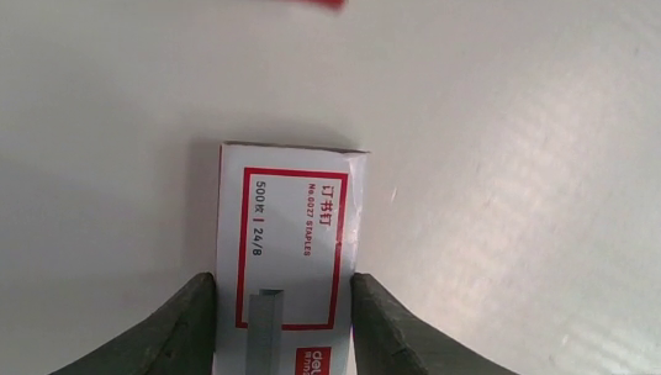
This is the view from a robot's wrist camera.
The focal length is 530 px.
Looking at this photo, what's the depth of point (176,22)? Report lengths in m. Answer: 0.139 m.
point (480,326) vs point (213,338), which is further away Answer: Point (480,326).
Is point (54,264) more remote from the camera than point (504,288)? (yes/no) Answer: No.
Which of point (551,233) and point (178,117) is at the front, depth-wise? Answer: Point (178,117).
